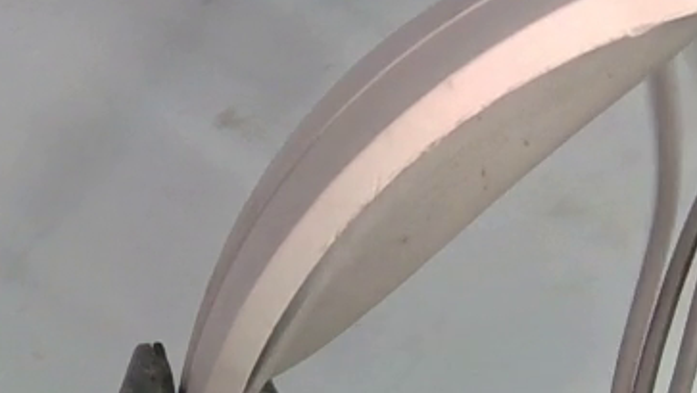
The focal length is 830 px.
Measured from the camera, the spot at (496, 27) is 0.103 metres away.
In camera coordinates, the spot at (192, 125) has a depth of 0.434 metres.
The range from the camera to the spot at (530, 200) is 0.411 metres.
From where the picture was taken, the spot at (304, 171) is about 0.106 metres away.
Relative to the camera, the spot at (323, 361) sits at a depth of 0.396 metres.
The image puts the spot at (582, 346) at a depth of 0.391 metres.
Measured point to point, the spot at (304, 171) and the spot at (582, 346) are 0.314 metres apart.
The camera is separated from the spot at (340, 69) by 0.436 metres.
